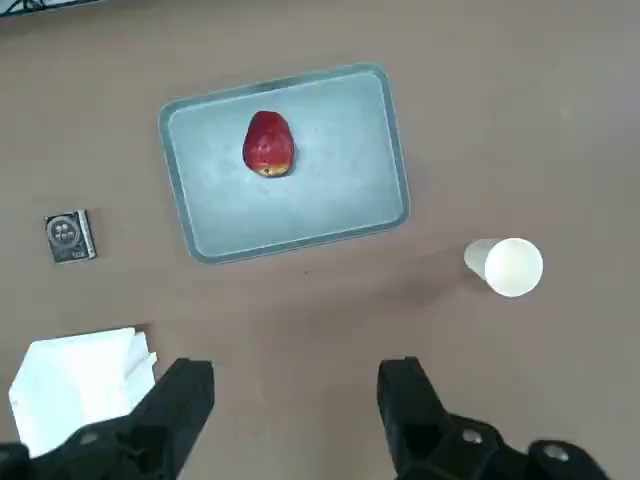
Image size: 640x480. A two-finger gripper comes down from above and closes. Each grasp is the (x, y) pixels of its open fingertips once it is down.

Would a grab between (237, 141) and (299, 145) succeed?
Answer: Yes

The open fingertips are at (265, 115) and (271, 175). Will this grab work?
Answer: No

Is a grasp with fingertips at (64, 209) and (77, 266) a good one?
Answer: Yes

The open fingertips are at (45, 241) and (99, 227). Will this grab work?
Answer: Yes

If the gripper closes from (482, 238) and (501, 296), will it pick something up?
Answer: Yes

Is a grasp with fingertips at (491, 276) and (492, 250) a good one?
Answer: No

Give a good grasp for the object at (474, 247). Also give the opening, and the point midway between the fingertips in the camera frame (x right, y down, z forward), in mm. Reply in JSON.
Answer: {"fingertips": [[491, 293], [515, 234]], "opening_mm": 90, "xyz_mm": [253, 28, 542]}

